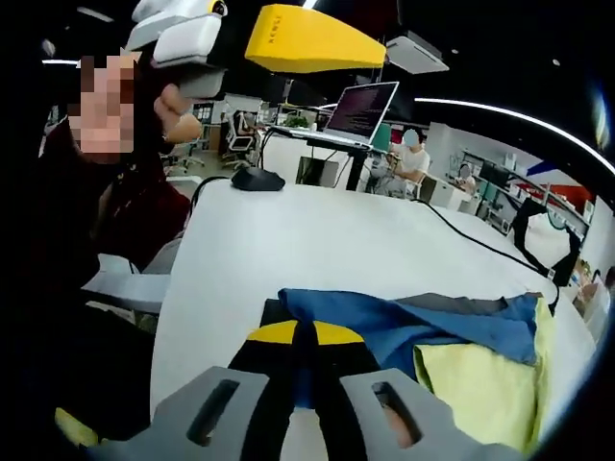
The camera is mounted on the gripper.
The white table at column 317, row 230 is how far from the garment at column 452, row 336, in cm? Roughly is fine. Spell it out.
Twenty centimetres

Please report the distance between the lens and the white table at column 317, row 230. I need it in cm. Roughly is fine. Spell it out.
Twenty-six centimetres

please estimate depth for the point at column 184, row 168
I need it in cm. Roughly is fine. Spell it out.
Two hundred ninety-seven centimetres

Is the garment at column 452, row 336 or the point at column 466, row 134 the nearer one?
The garment at column 452, row 336

